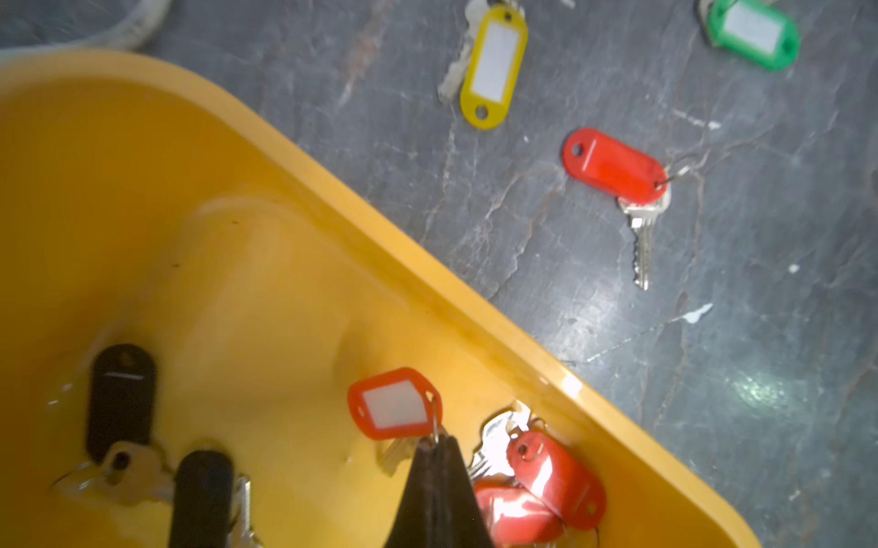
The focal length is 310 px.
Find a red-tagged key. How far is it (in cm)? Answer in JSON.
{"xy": [394, 403], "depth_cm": 11.4}
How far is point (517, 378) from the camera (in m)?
0.13
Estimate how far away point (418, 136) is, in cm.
13.5
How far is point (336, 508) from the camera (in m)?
0.13
